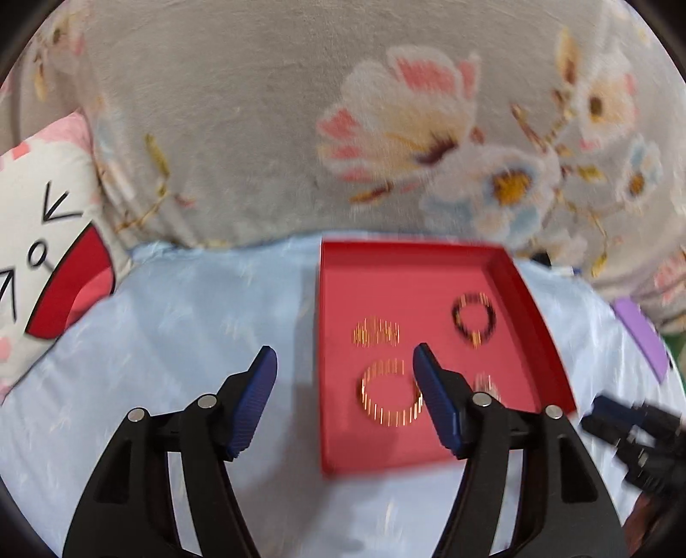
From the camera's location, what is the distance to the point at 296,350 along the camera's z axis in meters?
0.261

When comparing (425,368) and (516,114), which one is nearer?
(425,368)

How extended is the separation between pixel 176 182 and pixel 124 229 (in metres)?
0.176

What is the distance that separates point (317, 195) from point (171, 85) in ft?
0.795

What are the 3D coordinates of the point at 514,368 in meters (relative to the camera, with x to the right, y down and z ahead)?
(0.195, 0.102, 0.242)

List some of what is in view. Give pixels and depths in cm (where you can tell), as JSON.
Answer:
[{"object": "cat-face cushion", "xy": [39, 241]}, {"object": "gold bangle", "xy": [388, 397]}, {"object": "tray", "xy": [528, 301], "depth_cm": 25.8}, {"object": "black bracelet", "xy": [474, 320]}]

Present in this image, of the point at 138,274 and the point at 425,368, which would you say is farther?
the point at 138,274

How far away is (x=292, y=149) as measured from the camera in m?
0.279

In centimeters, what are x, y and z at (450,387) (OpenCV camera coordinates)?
(3.8, 3.8, 8.2)

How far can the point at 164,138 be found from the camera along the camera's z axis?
24.4 centimetres

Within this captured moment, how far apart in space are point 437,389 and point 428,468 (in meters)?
0.161

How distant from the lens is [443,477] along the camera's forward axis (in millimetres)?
169

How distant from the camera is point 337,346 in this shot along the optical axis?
26.1 centimetres

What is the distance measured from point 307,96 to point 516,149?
26.0cm

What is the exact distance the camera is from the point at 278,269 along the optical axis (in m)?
0.342

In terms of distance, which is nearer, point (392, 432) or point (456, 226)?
point (392, 432)

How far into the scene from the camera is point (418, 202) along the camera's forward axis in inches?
13.27

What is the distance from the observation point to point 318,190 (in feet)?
1.065
